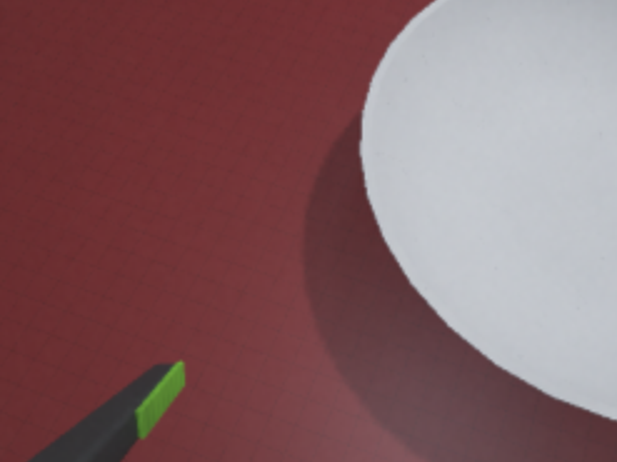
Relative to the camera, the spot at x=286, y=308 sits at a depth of 7.7 in.
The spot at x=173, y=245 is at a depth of 8.3 in.
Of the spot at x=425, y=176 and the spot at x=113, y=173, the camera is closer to the spot at x=425, y=176.
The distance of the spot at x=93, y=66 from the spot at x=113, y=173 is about 2.3 in.
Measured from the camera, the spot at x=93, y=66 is 10.2 in away.
